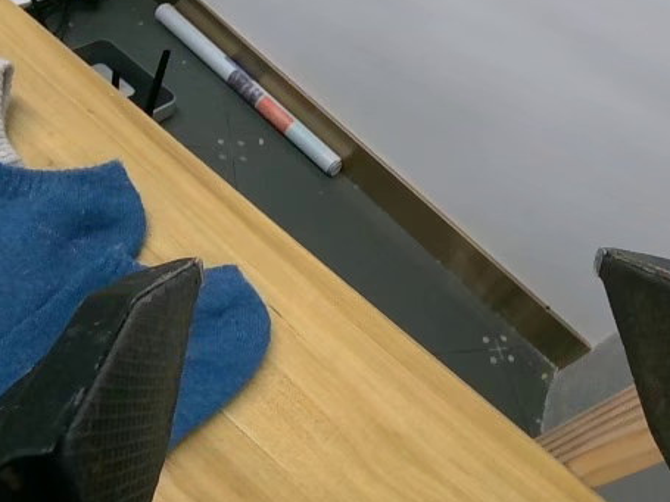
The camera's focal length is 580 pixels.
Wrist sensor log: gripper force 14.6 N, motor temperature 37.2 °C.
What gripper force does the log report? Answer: The log reports a gripper force of 14.6 N.
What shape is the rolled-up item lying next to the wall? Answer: A long, thin cylinder.
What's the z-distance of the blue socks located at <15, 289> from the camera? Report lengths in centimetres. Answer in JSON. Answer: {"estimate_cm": 25.5}
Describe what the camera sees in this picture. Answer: A pale wooden surface runs diagonally across the view with blue fabric, which looks like socks, lying on it at the left. Beyond its edge is a dark floor beside a white wall, with a long rolled-up item and a device with black antennas on it. Two dark gripper fingers reach in from the left and right sides.
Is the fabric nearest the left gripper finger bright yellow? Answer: No, that fabric is blue.
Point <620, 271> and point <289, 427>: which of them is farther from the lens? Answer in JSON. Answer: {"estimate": "point <289, 427>"}
